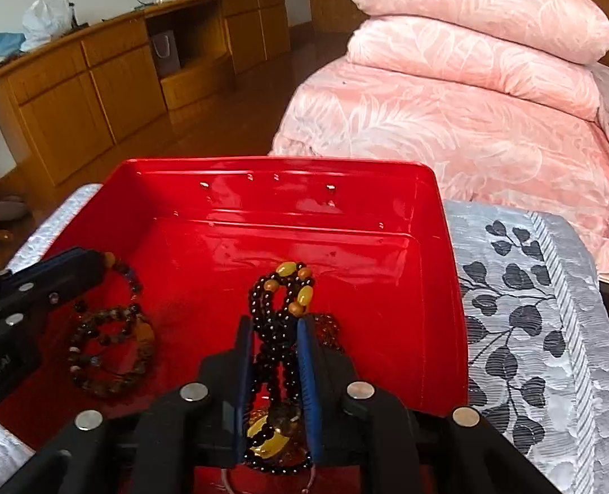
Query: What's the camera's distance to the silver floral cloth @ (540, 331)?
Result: ~19.3 centimeters
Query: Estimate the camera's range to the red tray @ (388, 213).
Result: ~25.3 centimeters
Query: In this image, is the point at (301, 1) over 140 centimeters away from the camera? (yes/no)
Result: yes
